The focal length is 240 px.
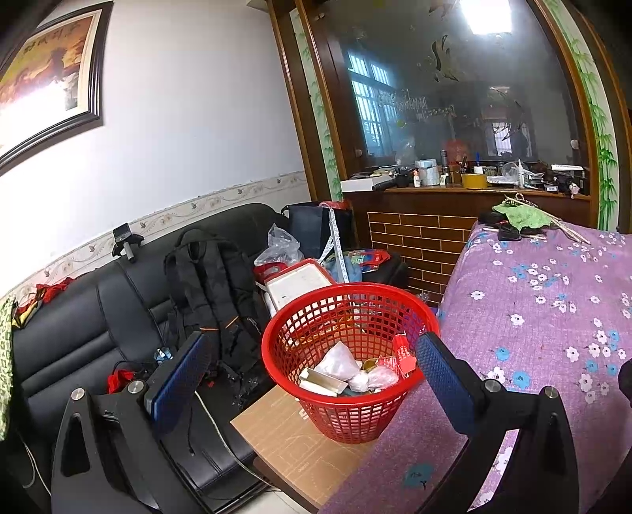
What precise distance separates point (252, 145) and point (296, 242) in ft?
2.527

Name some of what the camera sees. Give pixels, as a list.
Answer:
- round red plastic mesh basket (350, 356)

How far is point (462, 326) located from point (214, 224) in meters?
1.107

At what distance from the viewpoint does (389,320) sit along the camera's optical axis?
34.1cm

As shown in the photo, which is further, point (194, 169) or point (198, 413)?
point (194, 169)

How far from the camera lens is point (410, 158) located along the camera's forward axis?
107.2 cm

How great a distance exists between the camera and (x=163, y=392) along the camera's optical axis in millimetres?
61

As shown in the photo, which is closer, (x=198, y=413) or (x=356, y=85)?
(x=198, y=413)

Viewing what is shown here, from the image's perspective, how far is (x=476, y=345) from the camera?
0.227 metres

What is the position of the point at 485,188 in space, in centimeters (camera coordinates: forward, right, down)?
(70.8, 63.7, -27.6)

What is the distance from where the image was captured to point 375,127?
115.6 cm

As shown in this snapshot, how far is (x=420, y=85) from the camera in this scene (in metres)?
0.848

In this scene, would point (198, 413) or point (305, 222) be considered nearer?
point (198, 413)

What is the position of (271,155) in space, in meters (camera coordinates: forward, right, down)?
(1.467, -0.281, -0.701)

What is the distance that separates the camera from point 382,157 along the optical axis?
3.960ft

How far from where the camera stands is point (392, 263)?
1.028 meters

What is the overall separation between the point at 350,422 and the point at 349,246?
1.121m

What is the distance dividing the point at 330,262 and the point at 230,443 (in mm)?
760
